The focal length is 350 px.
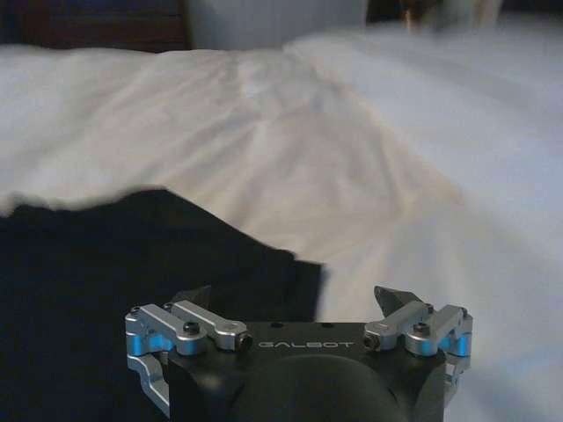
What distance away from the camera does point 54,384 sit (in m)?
0.211

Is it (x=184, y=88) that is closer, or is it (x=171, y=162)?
(x=171, y=162)

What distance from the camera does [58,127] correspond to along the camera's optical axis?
0.579 m

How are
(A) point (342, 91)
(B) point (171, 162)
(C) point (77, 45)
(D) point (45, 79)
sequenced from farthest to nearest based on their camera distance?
1. (C) point (77, 45)
2. (D) point (45, 79)
3. (A) point (342, 91)
4. (B) point (171, 162)

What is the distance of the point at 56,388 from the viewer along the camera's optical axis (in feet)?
0.688

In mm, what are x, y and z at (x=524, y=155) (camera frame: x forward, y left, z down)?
(355, -257, -61)

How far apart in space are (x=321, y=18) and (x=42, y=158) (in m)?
3.136

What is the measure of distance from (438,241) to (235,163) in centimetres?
27.8

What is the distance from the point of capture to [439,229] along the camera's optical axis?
32.2 centimetres

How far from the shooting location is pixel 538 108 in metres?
0.384

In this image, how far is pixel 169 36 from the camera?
99.45 inches

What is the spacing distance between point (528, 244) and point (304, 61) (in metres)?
0.866

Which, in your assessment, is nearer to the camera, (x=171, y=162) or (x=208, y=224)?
(x=208, y=224)

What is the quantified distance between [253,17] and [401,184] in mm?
3032

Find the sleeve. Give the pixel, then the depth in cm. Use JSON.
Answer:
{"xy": [115, 265], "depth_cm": 29.2}

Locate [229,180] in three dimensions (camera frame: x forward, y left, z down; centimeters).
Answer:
(43.6, 6.1, -4.2)

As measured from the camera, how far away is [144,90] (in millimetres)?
776

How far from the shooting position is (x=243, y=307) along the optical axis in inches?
10.22
